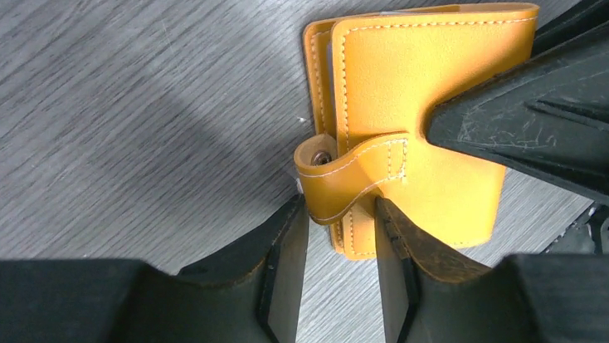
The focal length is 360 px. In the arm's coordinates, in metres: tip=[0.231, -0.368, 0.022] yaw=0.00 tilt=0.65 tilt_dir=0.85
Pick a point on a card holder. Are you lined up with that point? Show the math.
Card holder: pixel (408, 100)
Spot straight below the gripper: (338, 203)
Offset right in the image ≈ 0.020 m
Offset up in the image ≈ 0.045 m
Image right, in the arm's axes = (cos(yaw), sin(yaw)) = (cos(0.00), sin(0.00)) = (1.000, 0.000)
Image up, in the arm's axes = (-sin(yaw), cos(yaw)) = (0.000, 1.000)
Move = offset right * image right + offset up * image up = 0.020 * (1.000, 0.000) + 0.045 * (0.000, 1.000) = (0.020, 0.045) m
Target = tip + move = (0.231, -0.368) + (0.020, 0.045) = (0.251, -0.323) m
Length of the move = sqrt(0.020^2 + 0.045^2) = 0.049 m
Lined up (within 0.02 m)? 0.049 >= 0.02, so no
